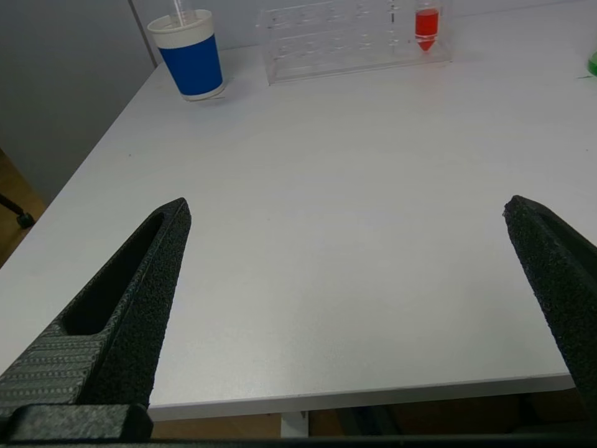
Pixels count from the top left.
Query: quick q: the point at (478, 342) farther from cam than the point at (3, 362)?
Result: no
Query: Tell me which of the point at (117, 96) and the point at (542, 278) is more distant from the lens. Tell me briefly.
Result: The more distant is the point at (117, 96).
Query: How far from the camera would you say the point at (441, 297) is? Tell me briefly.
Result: 247 mm, roughly.
